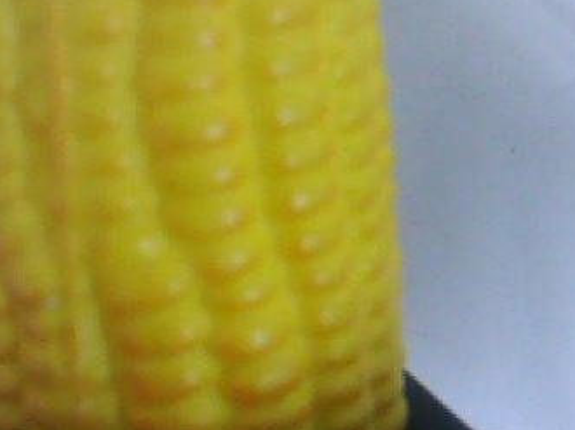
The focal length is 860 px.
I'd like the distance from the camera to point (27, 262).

7.5 cm.

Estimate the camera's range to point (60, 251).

7.4 cm.

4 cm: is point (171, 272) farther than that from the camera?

Yes.

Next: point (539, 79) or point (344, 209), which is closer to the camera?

Point (344, 209).

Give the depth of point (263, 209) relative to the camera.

7.7 cm.

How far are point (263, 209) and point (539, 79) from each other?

7.6 cm.

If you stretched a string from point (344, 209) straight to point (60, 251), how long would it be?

2.7 cm.

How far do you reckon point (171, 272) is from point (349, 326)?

1.9 cm.

